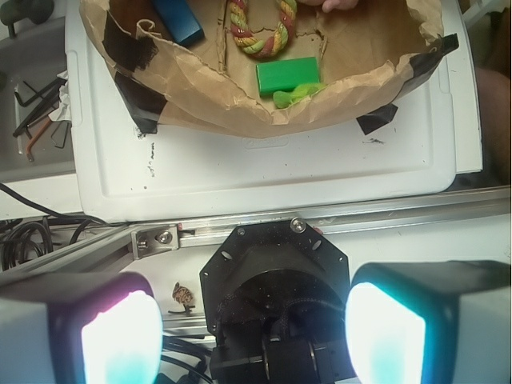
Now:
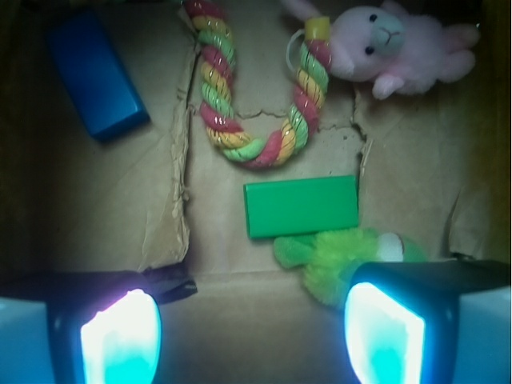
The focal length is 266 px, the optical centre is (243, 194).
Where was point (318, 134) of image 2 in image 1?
[296, 39]
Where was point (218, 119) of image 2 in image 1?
[240, 30]
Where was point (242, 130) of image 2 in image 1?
[252, 36]
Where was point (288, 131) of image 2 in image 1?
[277, 34]
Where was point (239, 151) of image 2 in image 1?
[252, 46]
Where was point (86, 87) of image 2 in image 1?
[171, 20]
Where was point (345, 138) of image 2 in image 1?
[312, 40]
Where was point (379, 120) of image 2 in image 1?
[332, 27]
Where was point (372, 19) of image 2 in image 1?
out of view
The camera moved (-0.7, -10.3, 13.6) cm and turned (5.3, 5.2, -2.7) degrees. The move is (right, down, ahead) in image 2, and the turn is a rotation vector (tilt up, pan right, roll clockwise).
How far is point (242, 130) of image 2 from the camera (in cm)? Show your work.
In image 1: (252, 36)
Lens distortion: too large to triangulate
Depth ≈ 14.3 cm
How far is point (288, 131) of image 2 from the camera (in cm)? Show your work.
In image 1: (277, 34)
Lens distortion: too large to triangulate
Depth ≈ 14.2 cm
